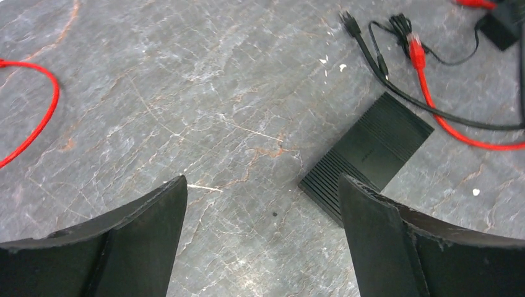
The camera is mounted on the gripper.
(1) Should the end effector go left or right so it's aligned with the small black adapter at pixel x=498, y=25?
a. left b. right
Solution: b. right
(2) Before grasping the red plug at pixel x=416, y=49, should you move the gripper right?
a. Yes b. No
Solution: a. Yes
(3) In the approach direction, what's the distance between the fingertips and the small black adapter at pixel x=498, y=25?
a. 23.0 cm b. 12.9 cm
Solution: a. 23.0 cm
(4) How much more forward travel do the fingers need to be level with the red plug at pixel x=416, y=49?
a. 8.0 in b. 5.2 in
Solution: a. 8.0 in
